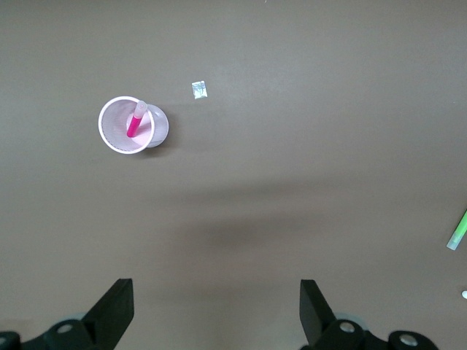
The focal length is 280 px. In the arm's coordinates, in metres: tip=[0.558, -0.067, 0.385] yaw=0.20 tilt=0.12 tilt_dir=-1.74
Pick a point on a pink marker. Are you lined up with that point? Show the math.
Pink marker: at (136, 122)
Where the gripper would land: (238, 170)
Gap right in the image ≈ -0.166 m
Gap up in the image ≈ 0.097 m
Image right, in the arm's axes = (cos(yaw), sin(yaw)) = (cos(0.20), sin(0.20)) = (0.980, 0.199)
Image up, in the arm's axes = (-sin(yaw), cos(yaw)) = (-0.199, 0.980)
Move = gap right * image right + gap up * image up = -0.166 * (0.980, 0.199) + 0.097 * (-0.199, 0.980) = (-0.182, 0.062) m
Target = tip + move = (0.558, -0.067) + (-0.182, 0.062) = (0.376, -0.005) m
Distance to move = sqrt((-0.182)^2 + 0.062^2) = 0.192 m
Lined up (within 0.02 m)? 0.192 >= 0.02, so no
